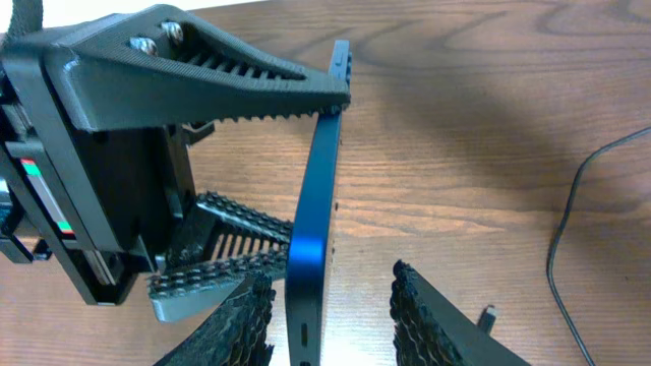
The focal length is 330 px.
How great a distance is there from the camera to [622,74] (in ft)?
1.306

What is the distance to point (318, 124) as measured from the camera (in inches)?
4.00

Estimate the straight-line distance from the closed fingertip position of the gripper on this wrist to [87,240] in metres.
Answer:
0.079

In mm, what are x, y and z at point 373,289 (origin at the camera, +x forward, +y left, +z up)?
(368, -57, -120)

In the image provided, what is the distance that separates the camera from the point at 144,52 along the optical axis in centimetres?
8.7

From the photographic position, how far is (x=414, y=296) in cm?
7.7

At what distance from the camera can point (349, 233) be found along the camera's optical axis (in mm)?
387

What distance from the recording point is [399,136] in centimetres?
40.9

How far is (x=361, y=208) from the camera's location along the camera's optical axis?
1.288ft

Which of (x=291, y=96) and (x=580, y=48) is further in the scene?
(x=580, y=48)

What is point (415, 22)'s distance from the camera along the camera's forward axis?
0.447 m

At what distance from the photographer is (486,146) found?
1.294 feet

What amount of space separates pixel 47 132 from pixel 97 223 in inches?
1.28

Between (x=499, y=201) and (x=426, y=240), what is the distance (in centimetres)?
9.6

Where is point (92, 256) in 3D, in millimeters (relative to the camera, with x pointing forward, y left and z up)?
(121, 85, -28)

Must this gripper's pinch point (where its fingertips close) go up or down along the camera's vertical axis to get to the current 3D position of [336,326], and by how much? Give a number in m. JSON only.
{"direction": "down", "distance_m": 0.126}

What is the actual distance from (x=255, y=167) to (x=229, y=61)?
313 millimetres

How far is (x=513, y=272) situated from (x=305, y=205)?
36.3cm

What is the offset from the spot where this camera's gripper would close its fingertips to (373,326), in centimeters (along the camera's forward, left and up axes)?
(26.4, -5.6, -12.4)

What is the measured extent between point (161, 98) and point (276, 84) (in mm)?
32

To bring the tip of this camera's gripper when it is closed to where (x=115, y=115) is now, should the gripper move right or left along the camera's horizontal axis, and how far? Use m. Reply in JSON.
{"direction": "left", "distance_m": 0.052}

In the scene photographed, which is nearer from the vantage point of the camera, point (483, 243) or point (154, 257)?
point (154, 257)

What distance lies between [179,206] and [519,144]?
1.266 ft

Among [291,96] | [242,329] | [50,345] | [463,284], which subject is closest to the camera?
[242,329]

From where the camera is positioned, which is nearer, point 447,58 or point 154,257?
point 154,257

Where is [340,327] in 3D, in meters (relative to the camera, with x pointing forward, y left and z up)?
(0.363, -0.019, -0.161)

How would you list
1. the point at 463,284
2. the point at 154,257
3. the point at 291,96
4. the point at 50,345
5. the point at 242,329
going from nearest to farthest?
1. the point at 242,329
2. the point at 291,96
3. the point at 154,257
4. the point at 463,284
5. the point at 50,345
